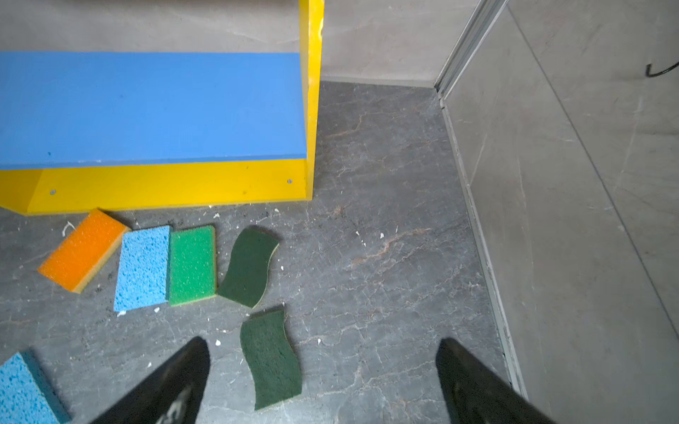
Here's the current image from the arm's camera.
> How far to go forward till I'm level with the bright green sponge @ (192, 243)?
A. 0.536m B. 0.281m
B
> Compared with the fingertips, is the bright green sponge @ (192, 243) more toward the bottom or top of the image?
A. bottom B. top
B
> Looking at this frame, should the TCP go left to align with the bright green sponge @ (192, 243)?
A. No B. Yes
B
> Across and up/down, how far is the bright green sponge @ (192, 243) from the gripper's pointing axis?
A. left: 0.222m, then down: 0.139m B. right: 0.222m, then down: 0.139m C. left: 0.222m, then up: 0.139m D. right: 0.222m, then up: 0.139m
A
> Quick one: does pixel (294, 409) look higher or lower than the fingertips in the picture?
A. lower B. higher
A
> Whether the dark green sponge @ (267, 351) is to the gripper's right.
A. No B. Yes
A
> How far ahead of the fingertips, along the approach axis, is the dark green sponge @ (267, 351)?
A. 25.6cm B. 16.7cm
B
